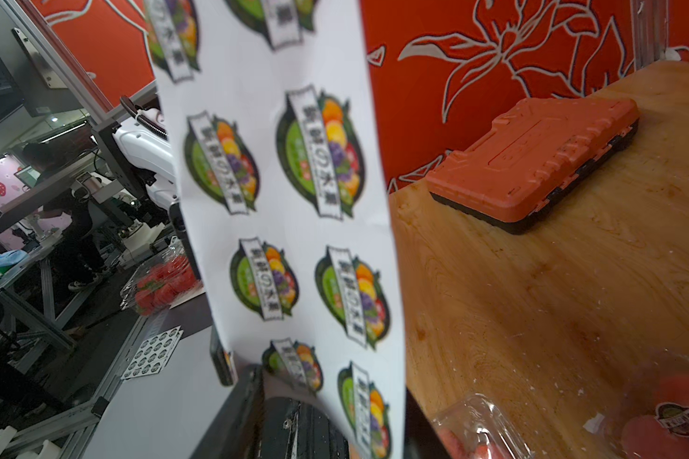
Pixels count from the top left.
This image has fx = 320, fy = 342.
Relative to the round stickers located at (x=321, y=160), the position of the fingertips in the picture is lower.
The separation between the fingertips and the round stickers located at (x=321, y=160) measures 66mm.
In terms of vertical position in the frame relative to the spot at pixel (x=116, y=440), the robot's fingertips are further up.
